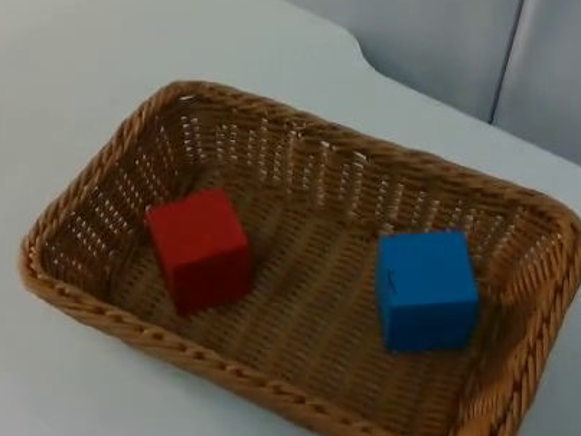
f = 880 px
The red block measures 51 mm across.
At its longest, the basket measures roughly 290 mm.
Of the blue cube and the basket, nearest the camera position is the blue cube.
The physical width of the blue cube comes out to 56 mm.
